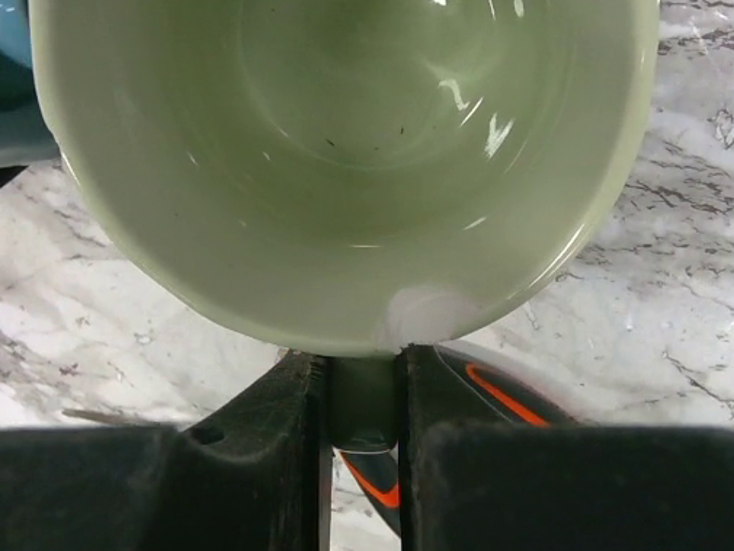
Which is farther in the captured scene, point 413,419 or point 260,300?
point 260,300

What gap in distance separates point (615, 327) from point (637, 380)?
2.2 cm

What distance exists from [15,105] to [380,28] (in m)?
0.105

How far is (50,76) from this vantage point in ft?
0.273

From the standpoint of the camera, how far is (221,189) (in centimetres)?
11.7

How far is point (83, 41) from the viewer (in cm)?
8.8

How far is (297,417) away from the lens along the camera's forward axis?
83 mm

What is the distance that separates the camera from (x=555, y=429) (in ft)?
0.112

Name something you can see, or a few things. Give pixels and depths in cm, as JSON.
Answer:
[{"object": "pale green mug", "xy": [342, 117], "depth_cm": 15.6}]

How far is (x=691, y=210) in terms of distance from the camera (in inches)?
6.96

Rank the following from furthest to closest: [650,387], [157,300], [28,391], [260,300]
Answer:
[28,391] > [157,300] > [650,387] > [260,300]

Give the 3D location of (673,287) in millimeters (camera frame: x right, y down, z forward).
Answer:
(104, 4, 187)

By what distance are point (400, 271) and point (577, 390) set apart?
0.423 feet

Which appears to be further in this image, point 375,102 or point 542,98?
point 375,102

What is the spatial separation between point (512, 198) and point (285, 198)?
0.166ft

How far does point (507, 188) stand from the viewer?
0.121 metres

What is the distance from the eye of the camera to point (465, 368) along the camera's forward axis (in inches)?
8.31

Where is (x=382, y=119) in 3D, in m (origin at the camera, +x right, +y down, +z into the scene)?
(0.004, -0.044, 0.158)
